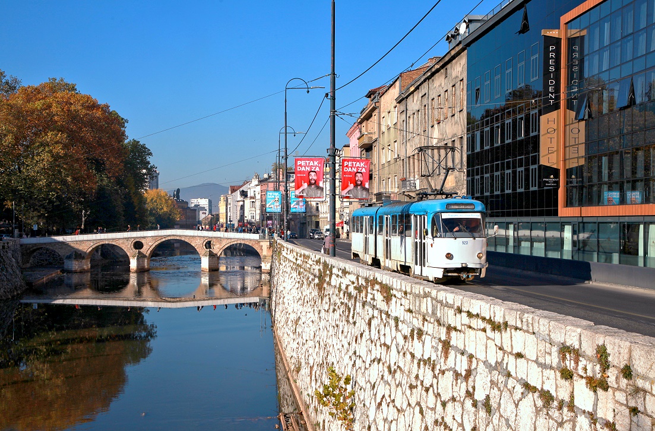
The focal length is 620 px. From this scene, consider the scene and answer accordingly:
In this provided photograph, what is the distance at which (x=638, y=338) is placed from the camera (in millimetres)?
4461

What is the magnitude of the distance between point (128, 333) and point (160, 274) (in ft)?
106

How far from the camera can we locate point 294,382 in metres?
21.5

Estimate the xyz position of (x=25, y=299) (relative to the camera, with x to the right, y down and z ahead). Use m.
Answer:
(-22.92, 6.39, 47.38)

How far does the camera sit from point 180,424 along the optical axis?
20.6 meters

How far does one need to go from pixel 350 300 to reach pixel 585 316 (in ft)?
16.2

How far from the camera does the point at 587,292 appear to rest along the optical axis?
19328 millimetres

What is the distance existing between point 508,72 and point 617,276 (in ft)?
52.8

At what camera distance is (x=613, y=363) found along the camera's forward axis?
4.45 m

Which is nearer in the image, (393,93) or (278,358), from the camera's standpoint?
(278,358)

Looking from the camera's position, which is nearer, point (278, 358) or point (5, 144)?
point (278, 358)

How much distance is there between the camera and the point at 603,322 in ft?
40.1

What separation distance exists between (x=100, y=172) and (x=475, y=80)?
51.9 metres

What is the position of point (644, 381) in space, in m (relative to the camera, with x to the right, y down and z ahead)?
(2.11, 1.10, 4.14)

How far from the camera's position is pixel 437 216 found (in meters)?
19.5

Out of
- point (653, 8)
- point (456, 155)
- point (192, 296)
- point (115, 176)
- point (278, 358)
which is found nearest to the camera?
point (653, 8)

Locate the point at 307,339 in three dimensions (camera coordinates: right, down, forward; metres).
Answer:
(-0.62, 3.89, 19.59)

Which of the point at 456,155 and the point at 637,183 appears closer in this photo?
the point at 637,183

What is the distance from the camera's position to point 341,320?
1441cm

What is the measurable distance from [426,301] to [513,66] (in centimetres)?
2825

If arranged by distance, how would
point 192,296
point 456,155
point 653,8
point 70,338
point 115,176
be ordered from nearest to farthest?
point 653,8 → point 70,338 → point 456,155 → point 192,296 → point 115,176

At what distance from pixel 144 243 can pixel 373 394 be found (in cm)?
6531

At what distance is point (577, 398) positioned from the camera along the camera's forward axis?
485cm
